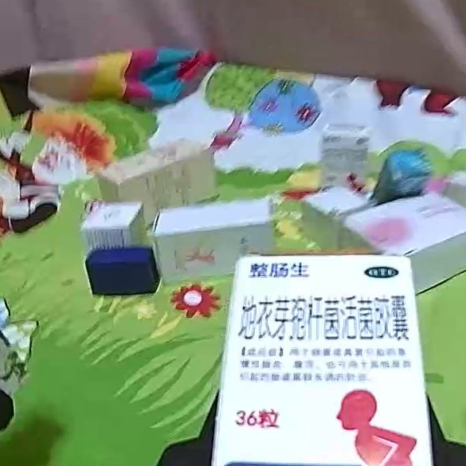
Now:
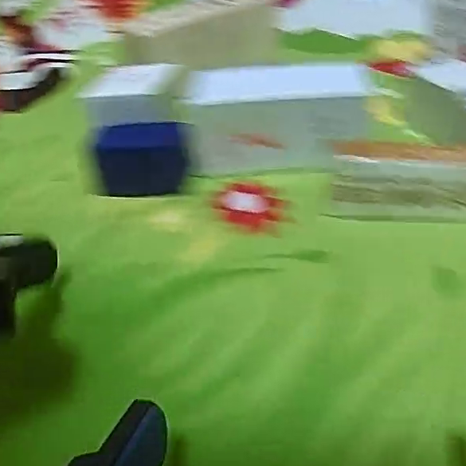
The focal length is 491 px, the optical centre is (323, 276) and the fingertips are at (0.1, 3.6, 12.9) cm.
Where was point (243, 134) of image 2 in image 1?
[190, 253]
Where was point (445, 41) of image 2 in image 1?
[333, 172]
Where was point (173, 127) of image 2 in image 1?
[140, 249]
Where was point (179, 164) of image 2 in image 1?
[146, 274]
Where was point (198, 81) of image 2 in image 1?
[156, 217]
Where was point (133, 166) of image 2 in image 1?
[113, 275]
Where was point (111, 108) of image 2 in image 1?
[93, 236]
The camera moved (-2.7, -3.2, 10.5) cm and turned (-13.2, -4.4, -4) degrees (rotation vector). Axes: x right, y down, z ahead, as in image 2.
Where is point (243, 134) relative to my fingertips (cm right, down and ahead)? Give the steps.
In image 1: (190, 253)
Lens distortion: too large to triangulate
Estimated depth ≈ 21.7 cm
Right of the camera ≈ -3.7 cm
Down from the camera ≈ -6.5 cm
From the fingertips = (right, down, depth) - fingertips = (-3.7, -6.5, 21.7) - (0.1, 3.6, 12.9) = (-3.8, -10.1, 8.8) cm
Between the fingers? no
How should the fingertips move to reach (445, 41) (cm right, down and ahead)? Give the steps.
In image 1: (333, 172)
Lens distortion: too large to triangulate
Estimated depth ≈ 27.1 cm
Right of the camera ≈ 7.5 cm
Down from the camera ≈ -14.5 cm
From the fingertips = (right, down, depth) - fingertips = (7.5, -14.5, 27.1) - (0.1, 3.6, 12.9) = (7.4, -18.1, 14.2) cm
Between the fingers? no
